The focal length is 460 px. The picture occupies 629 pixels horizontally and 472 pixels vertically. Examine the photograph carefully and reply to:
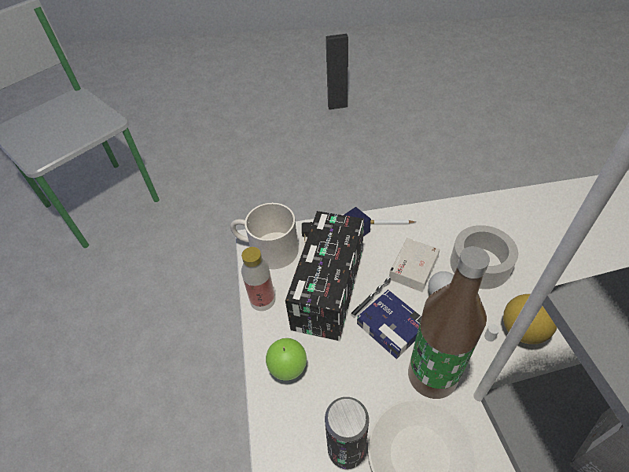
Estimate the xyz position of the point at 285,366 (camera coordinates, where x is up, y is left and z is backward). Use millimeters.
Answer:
(-193, 42, -683)

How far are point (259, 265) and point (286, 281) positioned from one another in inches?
5.07

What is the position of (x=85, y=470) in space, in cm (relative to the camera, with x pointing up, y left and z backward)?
(-75.4, 73.6, -148.5)

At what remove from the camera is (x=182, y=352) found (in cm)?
173.5

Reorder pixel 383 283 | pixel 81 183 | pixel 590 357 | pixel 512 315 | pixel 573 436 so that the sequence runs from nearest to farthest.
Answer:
pixel 590 357 → pixel 573 436 → pixel 512 315 → pixel 383 283 → pixel 81 183

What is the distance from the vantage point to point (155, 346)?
1.755 m

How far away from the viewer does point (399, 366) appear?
727 mm

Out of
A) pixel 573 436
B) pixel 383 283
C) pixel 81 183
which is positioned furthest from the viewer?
pixel 81 183

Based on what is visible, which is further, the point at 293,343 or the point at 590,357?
the point at 293,343

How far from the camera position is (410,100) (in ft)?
8.803

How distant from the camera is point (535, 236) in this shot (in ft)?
2.885

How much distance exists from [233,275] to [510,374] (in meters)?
1.395

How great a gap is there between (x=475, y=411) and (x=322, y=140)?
6.490 feet

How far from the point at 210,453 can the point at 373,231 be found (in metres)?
1.033

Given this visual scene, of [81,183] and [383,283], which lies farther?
[81,183]

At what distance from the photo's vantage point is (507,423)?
64.8cm

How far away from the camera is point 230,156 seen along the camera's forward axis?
2443 millimetres

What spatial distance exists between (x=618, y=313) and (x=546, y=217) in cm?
50.2

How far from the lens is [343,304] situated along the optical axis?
2.347 feet

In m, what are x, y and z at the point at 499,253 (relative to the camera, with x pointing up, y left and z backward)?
(-0.032, -0.337, -0.842)

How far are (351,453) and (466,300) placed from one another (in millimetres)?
241

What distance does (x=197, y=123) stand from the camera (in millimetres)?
2643

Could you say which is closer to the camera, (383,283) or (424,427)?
(424,427)
